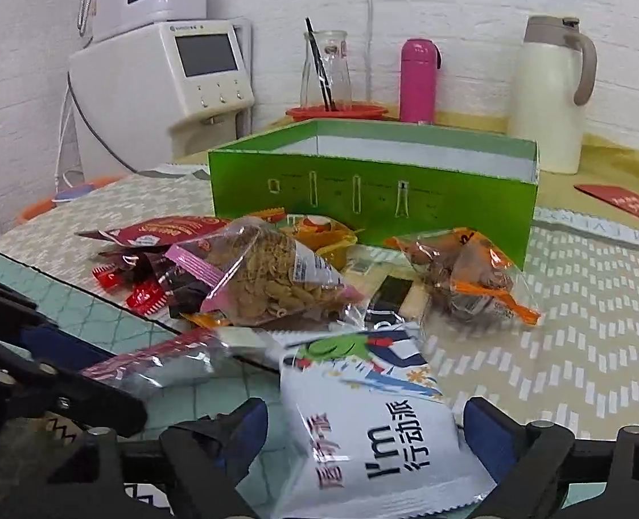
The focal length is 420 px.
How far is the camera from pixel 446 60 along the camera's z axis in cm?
72.2

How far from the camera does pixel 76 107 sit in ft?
3.083

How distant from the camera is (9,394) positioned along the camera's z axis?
0.100 metres

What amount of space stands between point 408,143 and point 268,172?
0.707 ft

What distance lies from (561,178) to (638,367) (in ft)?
1.522

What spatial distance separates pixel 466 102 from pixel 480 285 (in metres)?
0.645

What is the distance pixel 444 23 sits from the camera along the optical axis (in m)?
0.694

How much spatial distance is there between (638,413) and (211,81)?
2.954 feet

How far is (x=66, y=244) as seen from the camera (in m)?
0.389

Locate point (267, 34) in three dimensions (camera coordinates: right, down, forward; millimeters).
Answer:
(-130, -521, 881)

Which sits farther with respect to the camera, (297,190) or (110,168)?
(110,168)

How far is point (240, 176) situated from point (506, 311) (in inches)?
9.82

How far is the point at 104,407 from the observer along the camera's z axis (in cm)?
14.0

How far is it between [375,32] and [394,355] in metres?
0.782

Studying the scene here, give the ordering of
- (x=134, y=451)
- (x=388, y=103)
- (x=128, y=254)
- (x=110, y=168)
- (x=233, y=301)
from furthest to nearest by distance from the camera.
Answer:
1. (x=110, y=168)
2. (x=388, y=103)
3. (x=128, y=254)
4. (x=233, y=301)
5. (x=134, y=451)

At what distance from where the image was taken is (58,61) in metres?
0.935

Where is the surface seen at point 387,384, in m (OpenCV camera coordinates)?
(0.025, 0.046, 0.151)

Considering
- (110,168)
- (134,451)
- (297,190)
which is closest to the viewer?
(134,451)

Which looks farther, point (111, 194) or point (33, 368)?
point (111, 194)

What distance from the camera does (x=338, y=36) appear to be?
0.691 meters

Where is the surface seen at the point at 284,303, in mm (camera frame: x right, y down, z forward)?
(-17, 20, 199)

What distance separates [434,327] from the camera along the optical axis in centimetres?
23.3

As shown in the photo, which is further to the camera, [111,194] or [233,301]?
[111,194]
